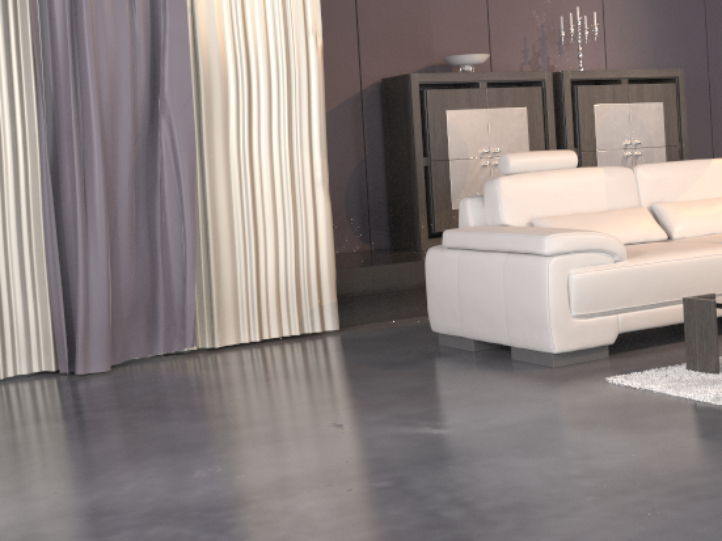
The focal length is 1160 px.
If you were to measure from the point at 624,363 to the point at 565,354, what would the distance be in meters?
0.23

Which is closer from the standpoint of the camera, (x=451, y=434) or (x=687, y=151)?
(x=451, y=434)

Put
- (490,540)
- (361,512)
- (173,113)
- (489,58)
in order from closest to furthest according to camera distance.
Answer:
(490,540) < (361,512) < (173,113) < (489,58)

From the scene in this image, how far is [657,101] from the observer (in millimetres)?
7853

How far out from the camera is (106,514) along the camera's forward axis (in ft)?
9.95

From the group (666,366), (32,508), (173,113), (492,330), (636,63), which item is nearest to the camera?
(32,508)

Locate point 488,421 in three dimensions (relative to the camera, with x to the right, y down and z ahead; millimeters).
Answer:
(409, 482, 3758)

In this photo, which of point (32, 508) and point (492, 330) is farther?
point (492, 330)

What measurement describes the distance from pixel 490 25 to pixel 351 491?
5179 millimetres

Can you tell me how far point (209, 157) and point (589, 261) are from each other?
1.95 meters

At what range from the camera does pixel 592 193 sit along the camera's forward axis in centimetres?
542

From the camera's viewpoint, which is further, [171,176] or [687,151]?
[687,151]

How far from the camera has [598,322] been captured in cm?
463

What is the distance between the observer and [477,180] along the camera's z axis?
23.6 feet

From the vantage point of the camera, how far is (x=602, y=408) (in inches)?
151

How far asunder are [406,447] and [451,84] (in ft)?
13.5

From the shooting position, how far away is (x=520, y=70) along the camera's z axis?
7799mm

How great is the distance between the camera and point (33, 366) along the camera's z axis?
17.2 feet

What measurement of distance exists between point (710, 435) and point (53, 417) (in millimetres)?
2325

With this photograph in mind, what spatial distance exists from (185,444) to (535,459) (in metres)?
1.14

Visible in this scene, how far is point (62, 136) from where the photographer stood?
5096mm

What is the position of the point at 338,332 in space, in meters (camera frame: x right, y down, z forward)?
(-0.11, 0.31, 5.96)

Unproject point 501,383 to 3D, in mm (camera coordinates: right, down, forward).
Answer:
(525, 419, 4359)
